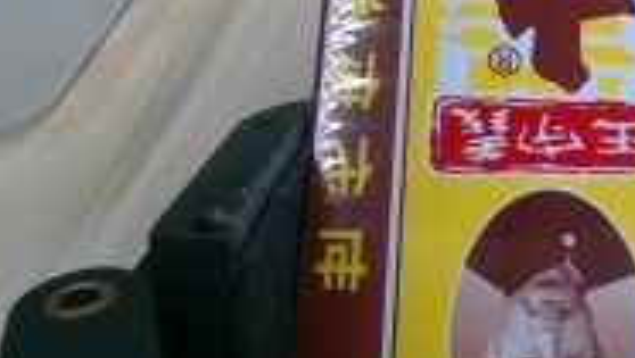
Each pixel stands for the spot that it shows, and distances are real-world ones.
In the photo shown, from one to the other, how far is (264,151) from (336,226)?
0.011m

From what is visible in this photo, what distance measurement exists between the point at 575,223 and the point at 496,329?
0.014m

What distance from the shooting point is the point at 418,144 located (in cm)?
8.0

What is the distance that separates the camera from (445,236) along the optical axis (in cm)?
7.7

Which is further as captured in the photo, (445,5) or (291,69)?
(291,69)

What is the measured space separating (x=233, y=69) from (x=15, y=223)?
0.064m

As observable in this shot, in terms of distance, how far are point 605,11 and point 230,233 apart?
0.047 metres

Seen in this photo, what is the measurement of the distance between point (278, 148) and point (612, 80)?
3.7cm

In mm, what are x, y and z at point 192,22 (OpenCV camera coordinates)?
(-34, -45, 218)

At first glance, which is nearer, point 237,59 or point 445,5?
point 445,5

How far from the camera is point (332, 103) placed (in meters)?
0.083

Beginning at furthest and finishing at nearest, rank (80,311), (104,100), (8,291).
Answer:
(104,100) → (8,291) → (80,311)

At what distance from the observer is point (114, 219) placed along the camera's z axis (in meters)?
0.193

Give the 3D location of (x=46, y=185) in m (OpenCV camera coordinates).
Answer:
(-0.064, 0.001, 0.199)

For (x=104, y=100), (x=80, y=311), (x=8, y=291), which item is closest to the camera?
(x=80, y=311)

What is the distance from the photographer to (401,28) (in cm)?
8.3

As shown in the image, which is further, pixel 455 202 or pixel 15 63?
pixel 15 63

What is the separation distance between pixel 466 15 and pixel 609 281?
0.033m

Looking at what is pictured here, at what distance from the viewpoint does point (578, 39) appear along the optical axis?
0.258ft

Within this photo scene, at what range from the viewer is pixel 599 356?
7.1 centimetres

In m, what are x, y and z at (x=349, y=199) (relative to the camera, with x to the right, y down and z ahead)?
(0.004, 0.002, 0.080)

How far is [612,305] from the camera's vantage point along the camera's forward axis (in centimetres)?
7.2

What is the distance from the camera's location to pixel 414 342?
0.247 ft
